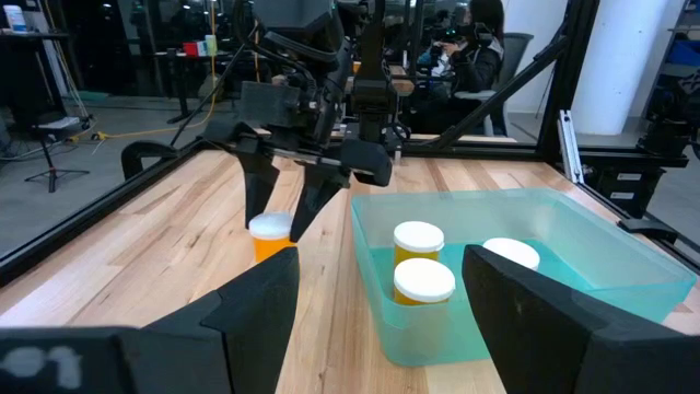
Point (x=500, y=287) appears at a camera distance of 8.3 centimetres.
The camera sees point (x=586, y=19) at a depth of 63.2 centimetres.
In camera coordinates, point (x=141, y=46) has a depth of 392.2 centimetres.
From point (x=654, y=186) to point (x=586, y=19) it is 38.8 centimetres.
